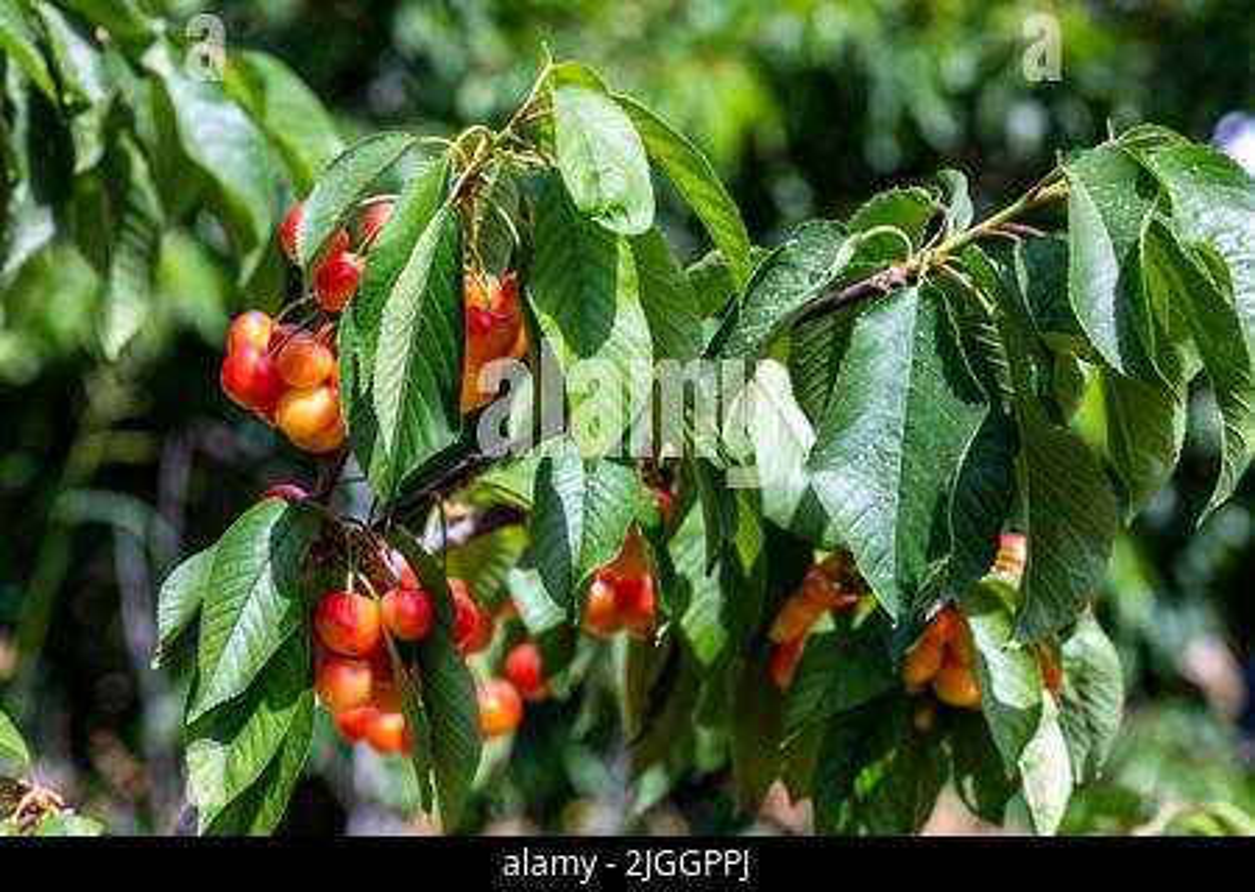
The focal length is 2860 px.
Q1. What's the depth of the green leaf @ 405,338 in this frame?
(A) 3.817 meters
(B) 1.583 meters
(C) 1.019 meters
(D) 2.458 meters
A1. (C) 1.019 meters

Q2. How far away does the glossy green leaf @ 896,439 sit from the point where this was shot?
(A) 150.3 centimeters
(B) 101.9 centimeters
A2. (B) 101.9 centimeters

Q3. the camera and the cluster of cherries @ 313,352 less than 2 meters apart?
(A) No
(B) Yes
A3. (B) Yes

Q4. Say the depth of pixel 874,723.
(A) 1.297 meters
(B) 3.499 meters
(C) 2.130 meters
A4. (A) 1.297 meters

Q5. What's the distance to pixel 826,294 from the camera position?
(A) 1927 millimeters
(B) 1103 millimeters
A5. (B) 1103 millimeters

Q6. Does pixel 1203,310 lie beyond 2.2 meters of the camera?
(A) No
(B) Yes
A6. (A) No

